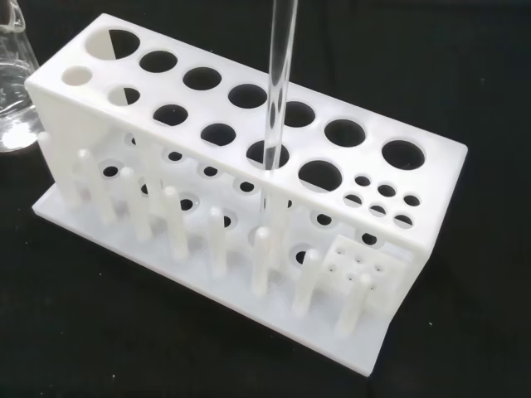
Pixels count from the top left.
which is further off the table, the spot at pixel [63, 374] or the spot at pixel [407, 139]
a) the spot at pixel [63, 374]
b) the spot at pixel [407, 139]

b

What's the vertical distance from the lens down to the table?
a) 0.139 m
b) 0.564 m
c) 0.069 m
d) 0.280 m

d

